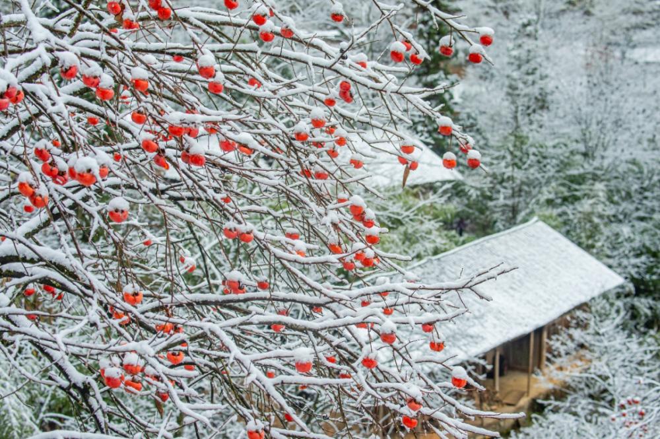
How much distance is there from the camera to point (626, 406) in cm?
885

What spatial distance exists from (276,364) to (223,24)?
5.35ft

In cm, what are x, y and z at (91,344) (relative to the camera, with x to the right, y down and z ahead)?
(-104, 55, 259)

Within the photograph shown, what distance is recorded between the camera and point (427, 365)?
26.0ft

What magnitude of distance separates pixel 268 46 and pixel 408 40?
7.12 meters

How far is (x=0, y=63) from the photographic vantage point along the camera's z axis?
359cm

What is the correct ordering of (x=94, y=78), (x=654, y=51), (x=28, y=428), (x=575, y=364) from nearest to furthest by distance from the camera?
(x=94, y=78)
(x=28, y=428)
(x=575, y=364)
(x=654, y=51)

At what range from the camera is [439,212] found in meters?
13.8

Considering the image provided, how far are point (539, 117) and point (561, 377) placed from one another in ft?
33.3

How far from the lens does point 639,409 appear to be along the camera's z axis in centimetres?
828

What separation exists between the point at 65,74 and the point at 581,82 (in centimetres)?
1959

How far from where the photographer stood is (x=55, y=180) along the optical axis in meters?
2.13

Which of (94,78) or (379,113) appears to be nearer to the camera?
(94,78)

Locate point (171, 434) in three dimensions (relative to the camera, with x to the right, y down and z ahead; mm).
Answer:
(-740, 1003, 2756)

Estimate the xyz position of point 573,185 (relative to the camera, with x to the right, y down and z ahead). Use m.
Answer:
(7.09, -0.98, 17.19)

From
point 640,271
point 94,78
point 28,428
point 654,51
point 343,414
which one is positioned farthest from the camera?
point 654,51

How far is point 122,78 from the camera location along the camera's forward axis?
221cm

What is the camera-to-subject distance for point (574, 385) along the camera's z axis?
37.3 ft

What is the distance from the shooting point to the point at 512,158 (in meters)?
17.7

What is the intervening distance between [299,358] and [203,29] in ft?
5.07

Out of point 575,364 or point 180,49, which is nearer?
point 180,49

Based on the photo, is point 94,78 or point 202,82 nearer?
point 94,78

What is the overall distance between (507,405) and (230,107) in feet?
26.4
